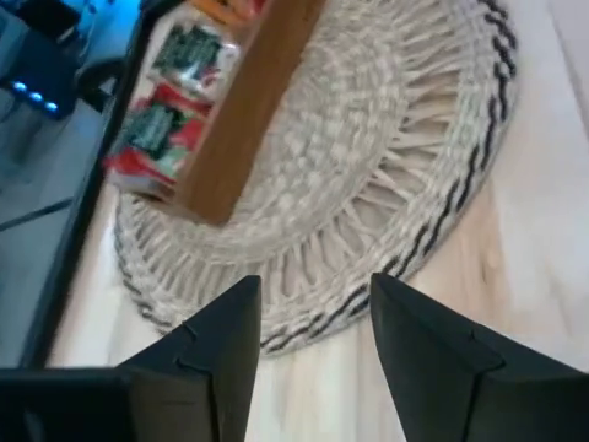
Input: Measured from the camera, is the spot at pixel [82, 146] farther than the spot at pixel [323, 166]? (yes/no)
Output: Yes.
Input: how far away is the spot at pixel [323, 166] from the spot at pixel [177, 158]
Output: Roughly 10.5 cm in a straight line.
Input: The spot at pixel [518, 372] — depth?
Output: Somewhere near 5.8 cm.
Input: Depth estimate for the spot at pixel [177, 158], please.
Output: It's about 28.5 cm away.
